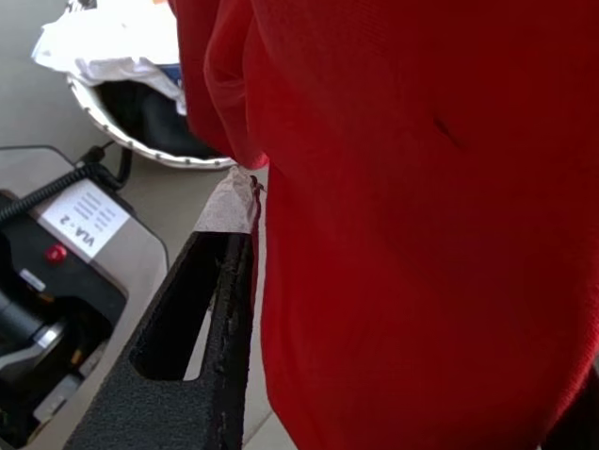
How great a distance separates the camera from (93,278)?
999 mm

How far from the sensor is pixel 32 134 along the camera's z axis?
1.21 meters

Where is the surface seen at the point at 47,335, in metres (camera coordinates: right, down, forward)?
(-0.411, 0.180, 1.021)

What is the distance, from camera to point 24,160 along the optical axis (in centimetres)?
97.4

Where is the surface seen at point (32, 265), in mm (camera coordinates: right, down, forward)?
(-423, 64, 990)

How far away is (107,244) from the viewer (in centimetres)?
99.7

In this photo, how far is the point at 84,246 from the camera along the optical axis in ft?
3.25

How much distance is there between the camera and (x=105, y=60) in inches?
35.78

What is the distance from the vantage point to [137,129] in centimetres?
95.3

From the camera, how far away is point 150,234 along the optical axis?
1.01 meters

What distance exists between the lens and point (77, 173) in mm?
981
